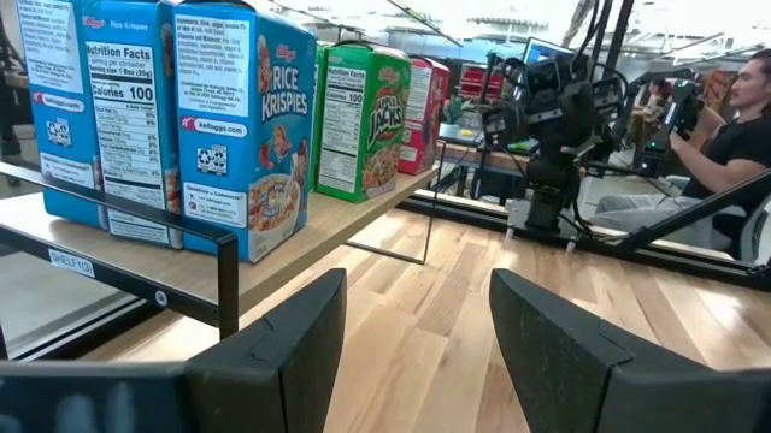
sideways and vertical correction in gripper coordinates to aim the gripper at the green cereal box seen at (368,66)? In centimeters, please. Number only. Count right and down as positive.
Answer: -2.6, -6.4
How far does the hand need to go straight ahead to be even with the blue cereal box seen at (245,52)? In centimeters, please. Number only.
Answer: 8.6
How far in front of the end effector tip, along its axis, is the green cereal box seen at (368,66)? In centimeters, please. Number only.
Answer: 21.3
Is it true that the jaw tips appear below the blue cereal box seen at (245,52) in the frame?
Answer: yes
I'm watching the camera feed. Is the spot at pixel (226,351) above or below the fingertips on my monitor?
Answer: below
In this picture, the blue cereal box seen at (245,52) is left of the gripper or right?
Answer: left
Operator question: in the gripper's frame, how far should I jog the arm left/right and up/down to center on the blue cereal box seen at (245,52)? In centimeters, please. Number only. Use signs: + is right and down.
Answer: -7.2, -6.6
